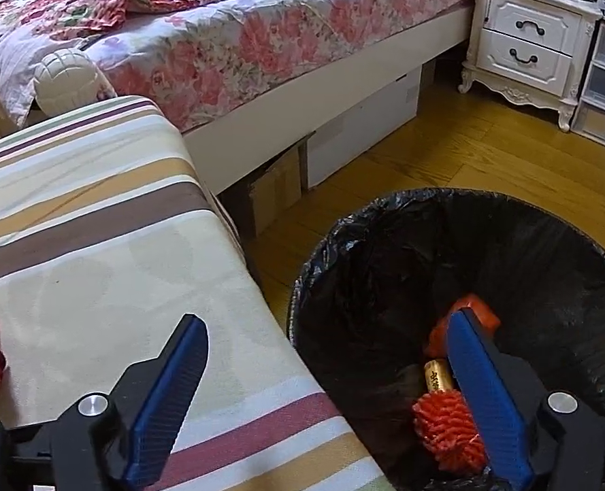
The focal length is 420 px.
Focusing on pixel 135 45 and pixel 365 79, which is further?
pixel 365 79

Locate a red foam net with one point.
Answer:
(447, 427)

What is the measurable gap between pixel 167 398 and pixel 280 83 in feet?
2.73

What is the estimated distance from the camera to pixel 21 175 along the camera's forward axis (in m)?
0.26

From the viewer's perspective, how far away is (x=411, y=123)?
149.5 cm

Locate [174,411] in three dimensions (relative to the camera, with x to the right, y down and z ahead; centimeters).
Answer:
(-3.0, 3.9, 9.0)

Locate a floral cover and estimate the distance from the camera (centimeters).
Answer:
(219,16), 62.7 centimeters

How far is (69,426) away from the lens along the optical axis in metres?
0.07

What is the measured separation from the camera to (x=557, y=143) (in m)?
1.41

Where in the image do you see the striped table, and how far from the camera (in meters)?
(82, 248), 0.204 meters

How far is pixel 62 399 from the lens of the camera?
0.471 feet

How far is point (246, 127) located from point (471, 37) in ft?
4.09

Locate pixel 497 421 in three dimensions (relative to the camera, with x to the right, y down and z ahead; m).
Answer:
(0.041, 0.038, 0.076)

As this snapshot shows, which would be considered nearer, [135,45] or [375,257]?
[375,257]

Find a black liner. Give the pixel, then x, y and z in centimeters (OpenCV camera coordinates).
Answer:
[558,234], at (21.7, -0.6, 30.7)

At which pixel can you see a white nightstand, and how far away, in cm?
[532, 44], 133.5 cm

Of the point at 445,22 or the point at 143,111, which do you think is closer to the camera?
the point at 143,111

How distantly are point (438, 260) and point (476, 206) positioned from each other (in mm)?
61

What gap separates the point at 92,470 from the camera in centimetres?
5.8

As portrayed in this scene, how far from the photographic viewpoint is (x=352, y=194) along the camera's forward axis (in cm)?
120.9

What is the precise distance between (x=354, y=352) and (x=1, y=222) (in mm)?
274

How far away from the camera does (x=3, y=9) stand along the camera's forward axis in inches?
34.20
